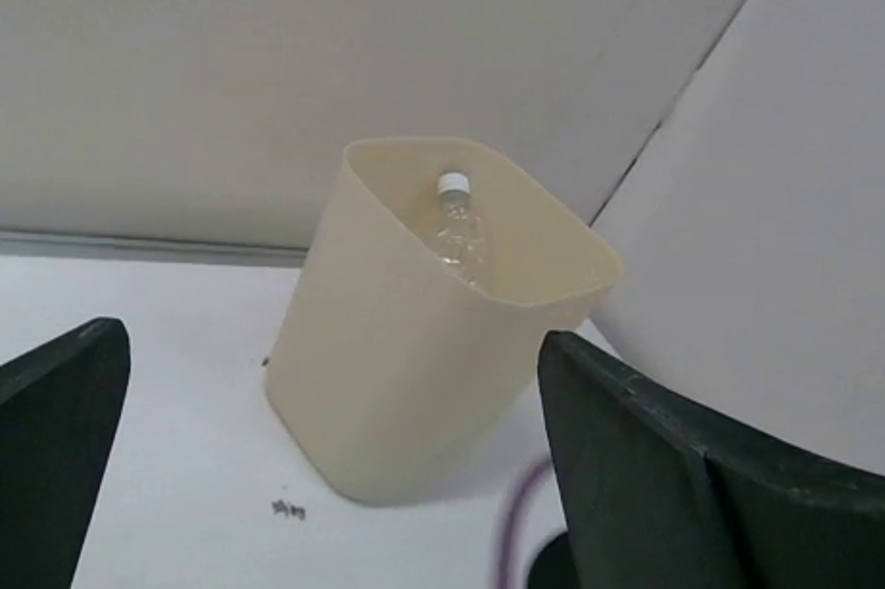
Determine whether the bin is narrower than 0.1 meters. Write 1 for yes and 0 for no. 0
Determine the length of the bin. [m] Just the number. 0.319
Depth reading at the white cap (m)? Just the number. 0.710
